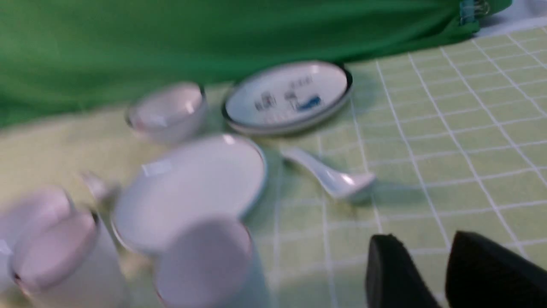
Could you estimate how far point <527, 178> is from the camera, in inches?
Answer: It's 13.7 inches away.
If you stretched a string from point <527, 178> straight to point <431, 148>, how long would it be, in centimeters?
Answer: They're about 9.0 centimeters apart.
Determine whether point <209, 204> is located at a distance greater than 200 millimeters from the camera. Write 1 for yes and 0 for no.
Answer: 1
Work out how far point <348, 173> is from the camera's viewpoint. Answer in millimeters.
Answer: Roughly 396 millimeters from the viewpoint.
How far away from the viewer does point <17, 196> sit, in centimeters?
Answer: 47.2 centimeters from the camera.
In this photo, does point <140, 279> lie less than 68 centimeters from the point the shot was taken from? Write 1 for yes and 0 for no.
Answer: 1
